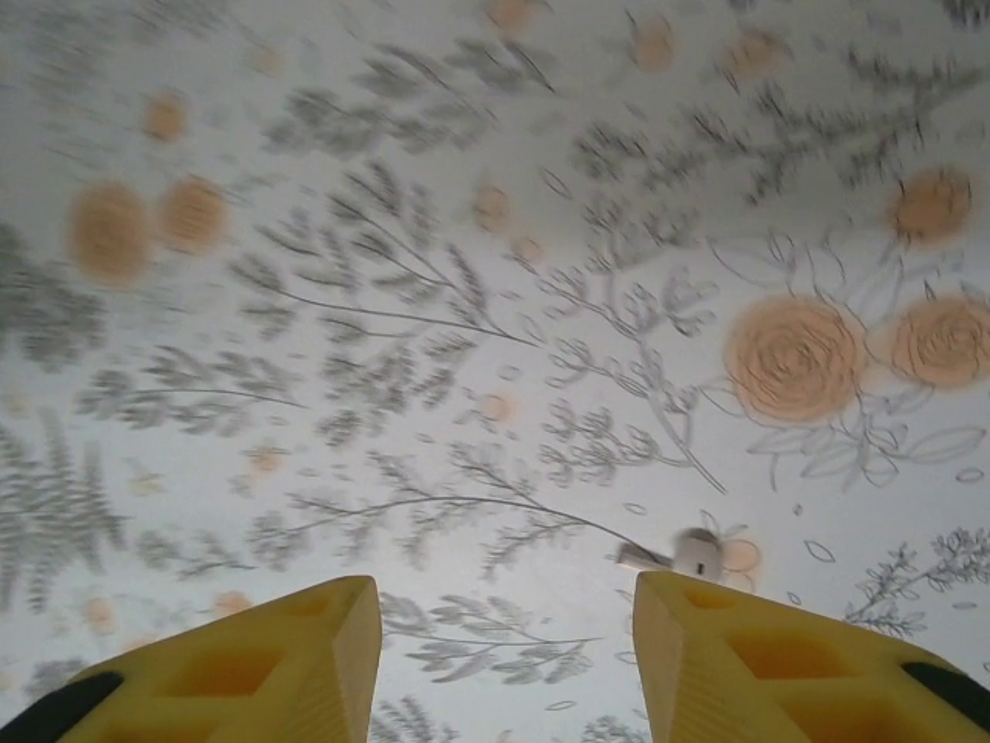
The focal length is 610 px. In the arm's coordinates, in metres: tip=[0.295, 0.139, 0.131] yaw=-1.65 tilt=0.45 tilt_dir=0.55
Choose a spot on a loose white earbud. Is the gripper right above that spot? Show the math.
Loose white earbud: at (692, 548)
Where the gripper would land: (596, 449)
Gap right in the picture ≈ 0.031 m
Gap up in the picture ≈ -0.032 m
Picture right, in the arm's axes = (cos(yaw), sin(yaw)) = (cos(-1.65), sin(-1.65)) = (-0.079, -0.997)
Picture up, in the arm's axes = (-sin(yaw), cos(yaw)) = (0.997, -0.079)
Move = gap right × picture right + gap up × picture up = 0.031 × (-0.079, -0.997) + (-0.032) × (0.997, -0.079) = (-0.034, -0.028) m
Goal = tip + move = (0.295, 0.139) + (-0.034, -0.028) = (0.261, 0.111) m
Distance to move = √((-0.034)² + (-0.028)²) = 0.044 m
Lined up (within 0.02 m)? 0.044 ≥ 0.02, so no
